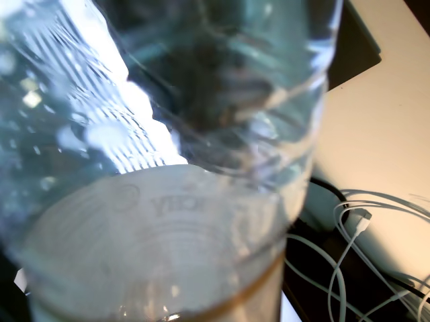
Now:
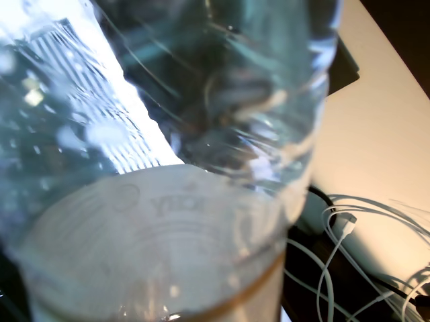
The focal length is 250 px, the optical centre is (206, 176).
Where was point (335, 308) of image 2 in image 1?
[347, 307]
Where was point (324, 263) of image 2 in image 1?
[336, 261]
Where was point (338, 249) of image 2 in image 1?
[351, 247]
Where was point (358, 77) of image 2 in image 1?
[380, 60]
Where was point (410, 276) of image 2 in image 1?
[428, 274]
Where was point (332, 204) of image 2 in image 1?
[345, 200]
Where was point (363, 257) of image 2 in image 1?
[377, 255]
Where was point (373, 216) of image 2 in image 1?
[390, 212]
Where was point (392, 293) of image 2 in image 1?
[408, 292]
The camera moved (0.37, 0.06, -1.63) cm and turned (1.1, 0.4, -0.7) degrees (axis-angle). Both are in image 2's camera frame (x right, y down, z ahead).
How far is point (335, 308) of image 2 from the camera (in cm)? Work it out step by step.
In image 1: (347, 307)
Lens distortion: small
Corrected for the turn = (347, 307) rotated by (-1.1, -0.4, 0.7) degrees = (345, 314)
Disparity in x = 345 - 335 = 10 px
Pixels from centre = 345 - 206 = 139 px
Depth = (focal length · move right - pixels from centre · move ahead) / disparity = (250 · 0.37 - 139 · (-1.63)) / 10 = (92.5 - (-226.57)) / 10 = 319.07 / 10 = 31.9 cm
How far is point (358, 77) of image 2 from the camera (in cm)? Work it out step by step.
In image 1: (380, 60)
Lens distortion: small
Corrected for the turn = (380, 60) rotated by (-1.1, -0.4, 0.7) degrees = (377, 68)
Disparity in x = 377 - 358 = 19 px
Pixels from centre = 377 - 206 = 171 px
Depth = (focal length · move right - pixels from centre · move ahead) / disparity = (250 · 0.37 - 171 · (-1.63)) / 19 = (92.5 - (-278.73)) / 19 = 371.23 / 19 = 19.5 cm
